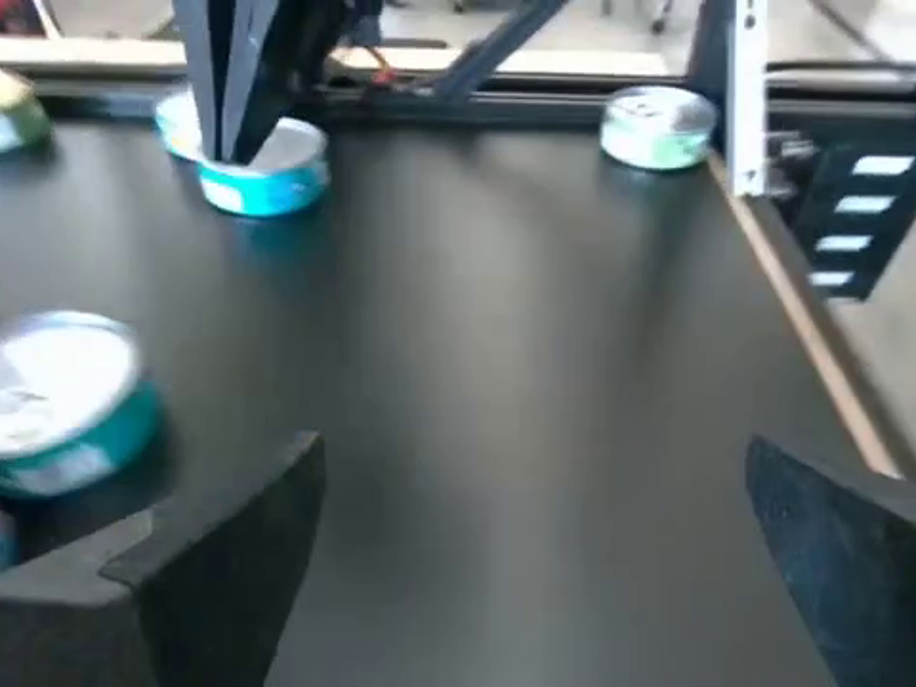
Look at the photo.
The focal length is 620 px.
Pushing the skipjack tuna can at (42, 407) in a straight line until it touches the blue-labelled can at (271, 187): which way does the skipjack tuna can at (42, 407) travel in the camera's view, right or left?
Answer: right
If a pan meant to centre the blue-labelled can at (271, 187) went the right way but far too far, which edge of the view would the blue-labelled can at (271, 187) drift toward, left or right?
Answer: right
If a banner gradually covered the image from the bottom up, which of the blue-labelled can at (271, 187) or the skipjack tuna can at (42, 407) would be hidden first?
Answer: the skipjack tuna can
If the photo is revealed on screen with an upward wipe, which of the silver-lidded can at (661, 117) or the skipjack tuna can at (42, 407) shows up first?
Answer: the skipjack tuna can
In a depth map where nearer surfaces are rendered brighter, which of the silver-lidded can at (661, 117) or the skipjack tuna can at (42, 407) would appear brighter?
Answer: the skipjack tuna can
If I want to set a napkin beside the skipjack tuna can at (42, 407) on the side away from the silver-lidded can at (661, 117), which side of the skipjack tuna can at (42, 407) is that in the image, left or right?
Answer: left
